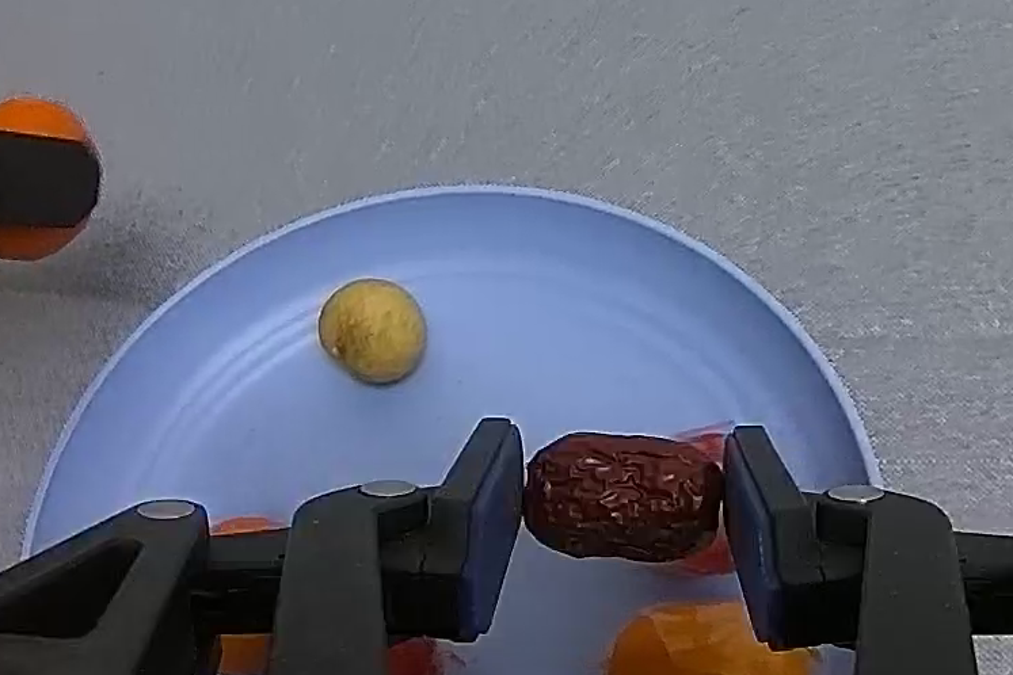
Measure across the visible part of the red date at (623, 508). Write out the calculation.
Physical size ≈ 1.8 cm
Edges: (623, 558), (624, 435)
Apparent size = √((624 − 623)² + (558 − 435)²) = 123 px
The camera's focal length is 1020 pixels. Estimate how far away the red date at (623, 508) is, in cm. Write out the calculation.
Depth = focal length × physical size / apparent size = 1020 × 1.8 / 123 = 14.9 cm
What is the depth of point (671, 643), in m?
0.181
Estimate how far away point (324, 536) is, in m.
0.087
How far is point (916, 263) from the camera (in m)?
0.270
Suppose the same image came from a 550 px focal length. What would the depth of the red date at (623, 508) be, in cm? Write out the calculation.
Depth = focal length × physical size / apparent size = 550 × 1.8 / 123 = 8.0 cm
